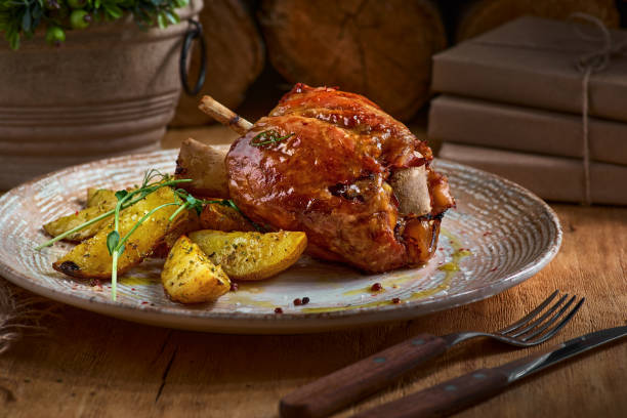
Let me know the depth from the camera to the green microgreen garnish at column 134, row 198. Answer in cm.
The depth is 70 centimetres.
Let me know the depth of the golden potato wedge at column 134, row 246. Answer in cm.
The depth is 63 centimetres.
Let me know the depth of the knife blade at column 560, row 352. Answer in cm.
The depth is 57 centimetres.
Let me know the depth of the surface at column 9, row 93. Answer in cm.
The depth is 81 centimetres.
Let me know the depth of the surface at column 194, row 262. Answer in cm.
The depth is 60 centimetres.
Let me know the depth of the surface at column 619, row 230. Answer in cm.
The depth is 78 centimetres.
